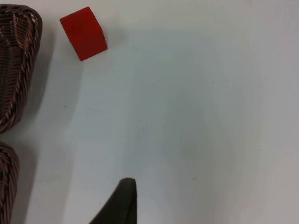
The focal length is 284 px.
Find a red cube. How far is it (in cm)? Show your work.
Position in the image: (83, 33)
Edge pixels: (69, 40), (100, 26)
Size in pixels = sqrt((100 - 69)**2 + (40 - 26)**2) = 34 px
True size ~ 4.9 cm
Depth = focal length * true size / size in pixels = 284 * 4.9 / 34 = 40.9 cm
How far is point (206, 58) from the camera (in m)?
0.452
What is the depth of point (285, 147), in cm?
39.9
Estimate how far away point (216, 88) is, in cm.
43.4
